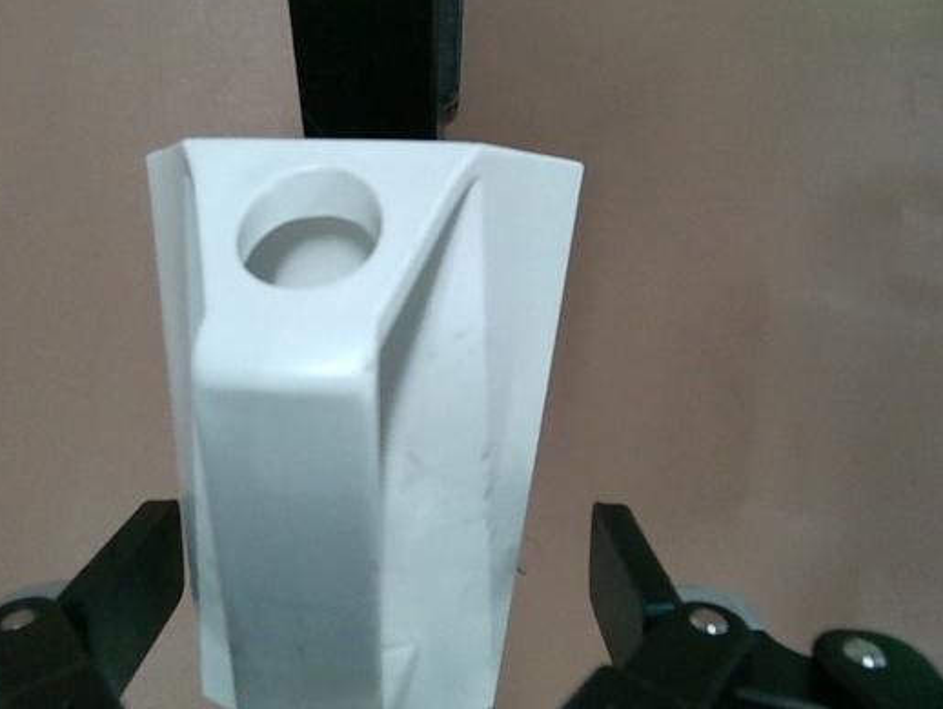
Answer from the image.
Q1. As the gripper's camera sees it, which way, up or down, to aim at the cup at <359, 434>? Answer in a sentence.
A1. Aiming the end effector at the cup at <359, 434> requires, in the camera image, a move up.

Q2. Tell me the distance from the camera to the cup at <359, 434>. A rough figure will do. Answer in a sentence.
A2. Measured from the camera, the cup at <359, 434> is 11 cm away.

